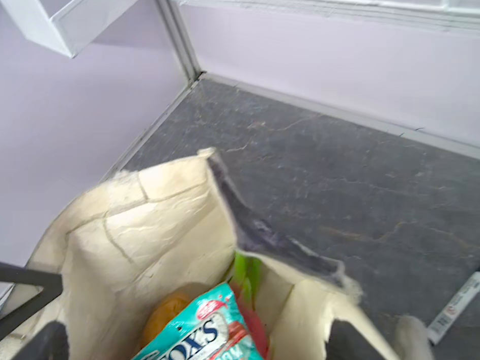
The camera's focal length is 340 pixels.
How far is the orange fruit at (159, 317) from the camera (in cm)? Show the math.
Real size ≈ 6.6 cm
Edge pixels: (142, 335), (184, 293)
Apparent size = √((184 − 142)² + (335 − 293)²) = 59 px
Distance = focal length × real size / apparent size = 340 × 6.6 / 59 = 38.0 cm
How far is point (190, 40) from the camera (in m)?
0.801
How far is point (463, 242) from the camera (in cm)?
43.1
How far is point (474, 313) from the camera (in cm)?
38.5
